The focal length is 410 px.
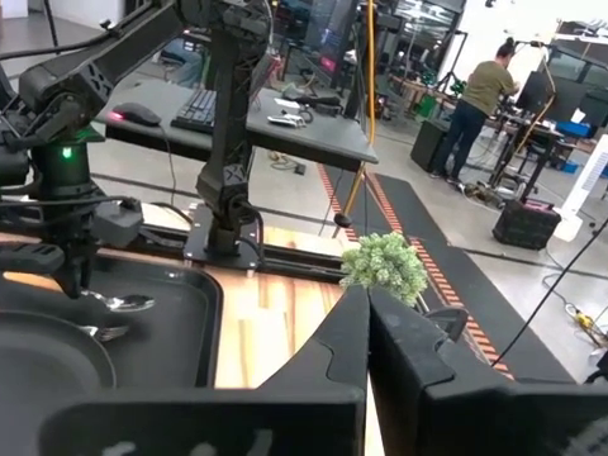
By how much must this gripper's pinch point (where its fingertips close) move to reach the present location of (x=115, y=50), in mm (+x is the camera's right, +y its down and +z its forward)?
(-220, -211, 345)

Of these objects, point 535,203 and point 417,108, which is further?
point 417,108

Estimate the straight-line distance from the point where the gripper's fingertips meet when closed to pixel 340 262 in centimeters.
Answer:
69.6

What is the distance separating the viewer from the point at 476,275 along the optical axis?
2.543 m

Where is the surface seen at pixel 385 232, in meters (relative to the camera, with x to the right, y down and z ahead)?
(0.555, 0.030, 2.736)

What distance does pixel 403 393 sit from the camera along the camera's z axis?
0.217 ft

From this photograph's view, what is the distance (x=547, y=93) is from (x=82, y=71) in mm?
3905

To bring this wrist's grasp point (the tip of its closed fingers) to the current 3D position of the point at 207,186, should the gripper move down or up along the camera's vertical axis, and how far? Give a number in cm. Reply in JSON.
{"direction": "up", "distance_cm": 8.6}

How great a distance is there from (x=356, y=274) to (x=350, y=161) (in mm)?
513

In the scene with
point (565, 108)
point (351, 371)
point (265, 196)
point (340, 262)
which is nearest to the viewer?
point (351, 371)

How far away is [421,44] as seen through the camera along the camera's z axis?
4692mm

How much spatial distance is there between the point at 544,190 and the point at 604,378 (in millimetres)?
2810

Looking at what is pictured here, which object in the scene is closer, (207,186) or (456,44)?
(207,186)

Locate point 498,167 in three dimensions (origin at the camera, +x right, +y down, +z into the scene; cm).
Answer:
(193.4, -59.8, 393.3)

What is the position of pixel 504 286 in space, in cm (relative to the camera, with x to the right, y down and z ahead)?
(128.0, 37.5, 251.3)

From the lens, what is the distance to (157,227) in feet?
2.464

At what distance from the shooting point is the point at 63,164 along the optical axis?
46.6 cm

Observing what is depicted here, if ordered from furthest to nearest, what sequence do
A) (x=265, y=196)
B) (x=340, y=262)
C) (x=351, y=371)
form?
(x=265, y=196)
(x=340, y=262)
(x=351, y=371)

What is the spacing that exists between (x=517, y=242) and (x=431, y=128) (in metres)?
1.541

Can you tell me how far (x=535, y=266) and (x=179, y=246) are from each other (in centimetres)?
294.0

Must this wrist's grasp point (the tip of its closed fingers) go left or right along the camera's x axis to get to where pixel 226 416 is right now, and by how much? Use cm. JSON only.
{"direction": "left", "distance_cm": 2.4}

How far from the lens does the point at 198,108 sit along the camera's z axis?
48.29 inches

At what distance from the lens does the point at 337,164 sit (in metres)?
1.100

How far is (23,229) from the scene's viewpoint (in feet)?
2.189

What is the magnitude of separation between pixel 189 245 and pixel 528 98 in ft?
12.339

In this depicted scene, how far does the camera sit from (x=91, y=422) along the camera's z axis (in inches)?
1.39

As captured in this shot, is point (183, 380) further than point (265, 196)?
No
